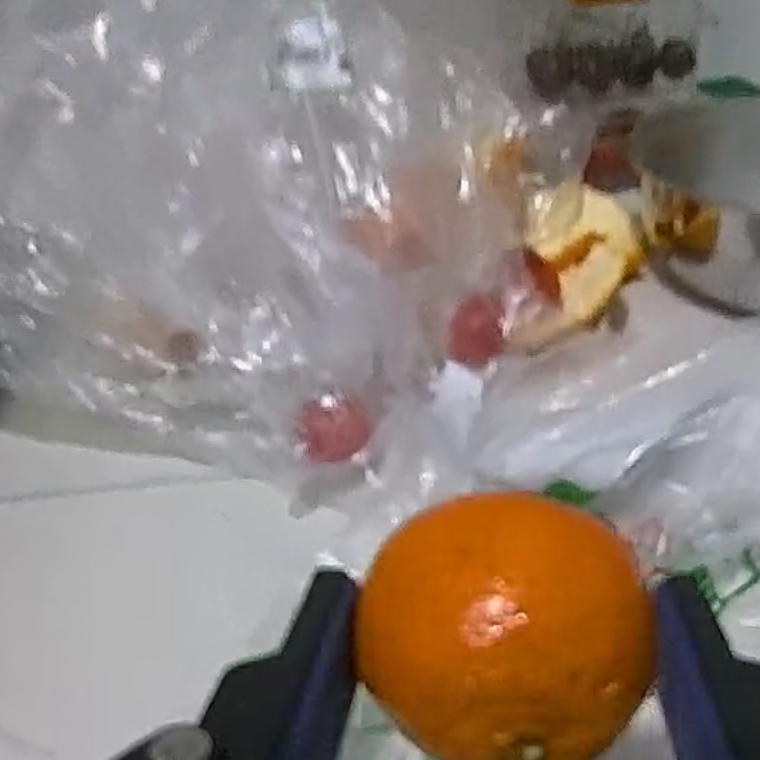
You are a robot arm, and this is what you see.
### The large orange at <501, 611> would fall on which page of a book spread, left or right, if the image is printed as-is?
right

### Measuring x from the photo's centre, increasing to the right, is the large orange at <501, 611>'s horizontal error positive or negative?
positive

